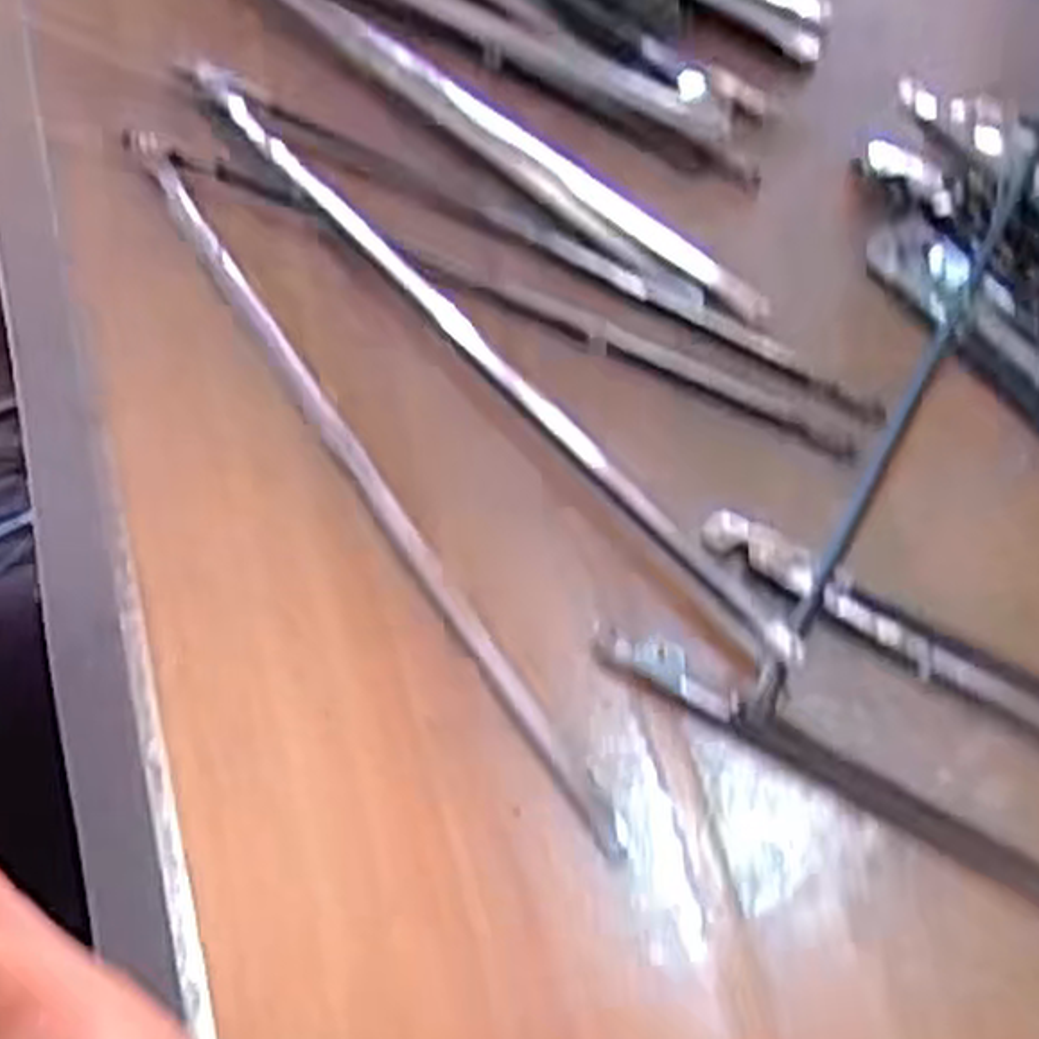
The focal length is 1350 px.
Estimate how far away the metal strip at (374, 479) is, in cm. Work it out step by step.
Opposite edges: (133, 133), (624, 860)
Real size: about 16.5 cm
Size in the image = sqrt((624 - 133)^2 + (860 - 133)^2) = 877 px
Depth = focal length * real size / size in the image = 1350 * 16.5 / 877 = 25.4 cm
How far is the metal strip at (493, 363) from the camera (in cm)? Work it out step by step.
Opposite edges: (194, 71), (788, 661)
Real size: about 16.1 cm
Size in the image = sqrt((788 - 194)^2 + (661 - 71)^2) = 837 px
Depth = focal length * real size / size in the image = 1350 * 16.1 / 837 = 26.0 cm
